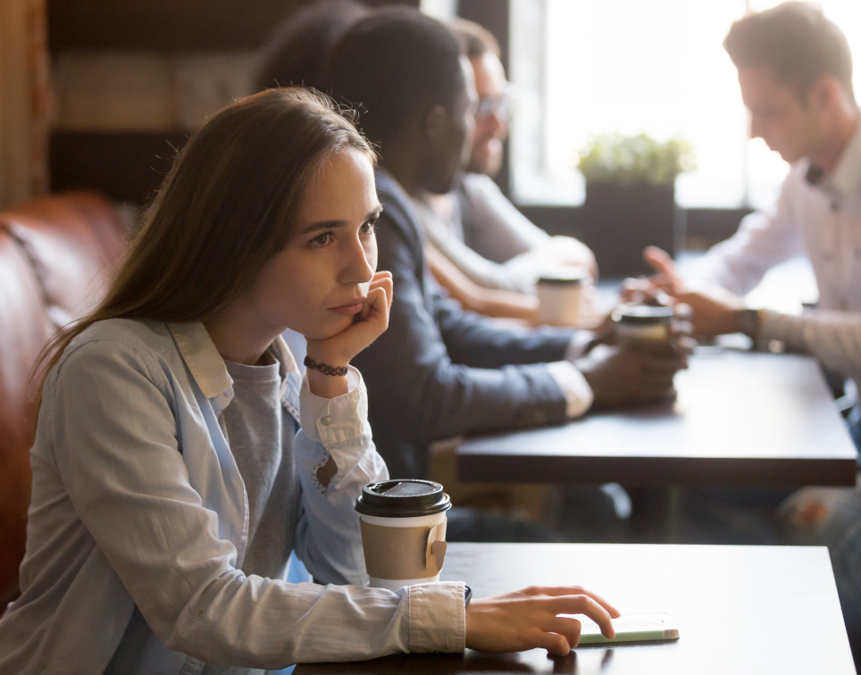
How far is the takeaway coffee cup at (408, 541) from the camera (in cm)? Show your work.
Endpoints: (395, 479), (395, 590)
Physical span ≈ 13.6 cm
Apparent span = 590 - 479 = 111 px
Focal length ≈ 2060 px
Distance from the camera = focal length * physical span / apparent span = 2060 * 13.6 / 111 = 252.4 cm
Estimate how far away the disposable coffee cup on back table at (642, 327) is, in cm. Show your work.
Endpoints: (611, 316), (673, 316)
Physical span ≈ 10.1 cm
Apparent span = 673 - 611 = 62 px
Distance from the camera = focal length * physical span / apparent span = 2060 * 10.1 / 62 = 335.6 cm
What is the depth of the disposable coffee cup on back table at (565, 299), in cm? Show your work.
Endpoints: (562, 266), (562, 325)
Physical span ≈ 11.3 cm
Apparent span = 325 - 266 = 59 px
Distance from the camera = focal length * physical span / apparent span = 2060 * 11.3 / 59 = 394.5 cm
